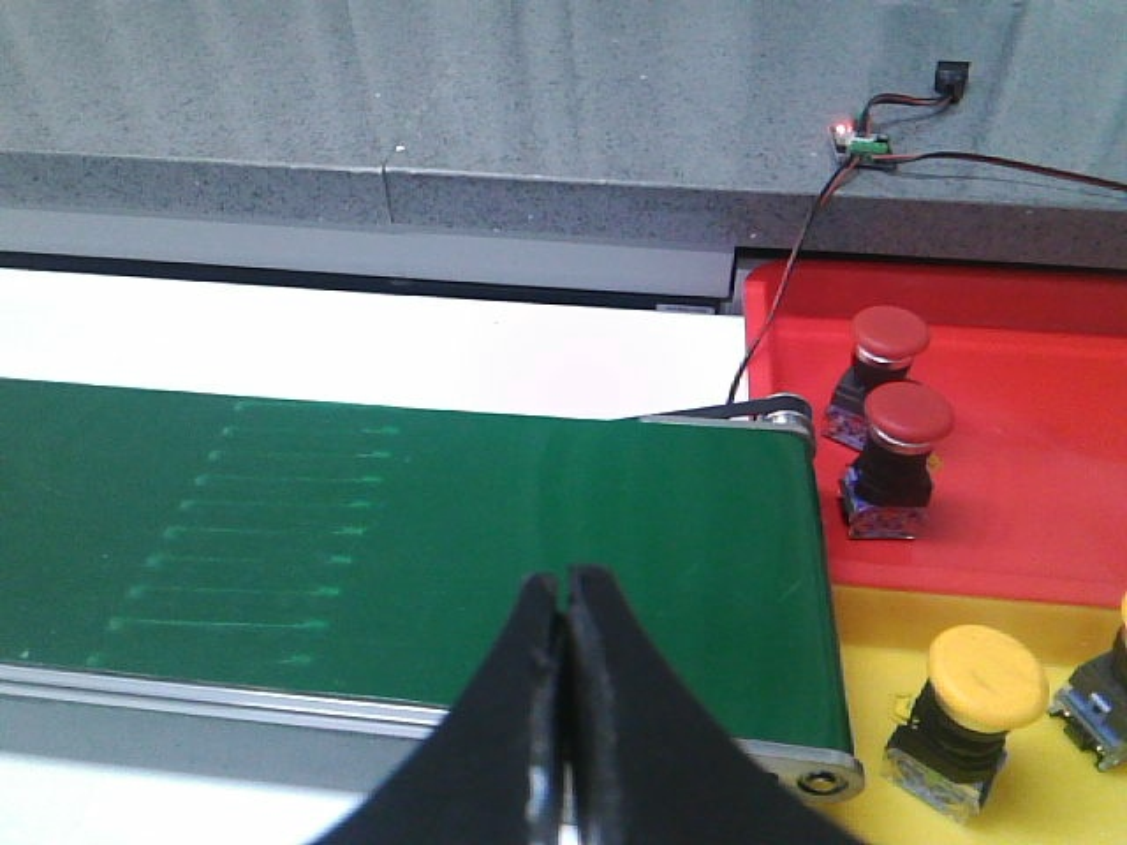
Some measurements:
what is distance of the red tray at (1027, 352) to the camera
(in cm) Round it. Tell me briefly. Answer: I'd say 54 cm.
Not the length, the width: how wide is the yellow button at (988, 682)? (in cm) Round it. Tell me briefly. Answer: Just about 4 cm.
Quick check: width of the red button at (890, 333)? (in cm) Round it. Tell me briefly. Answer: About 4 cm, judging by the image.
Could you figure out which of the red button at (890, 333) and the yellow tray at (1050, 796) is farther away? Tell me briefly. Answer: The red button is more distant.
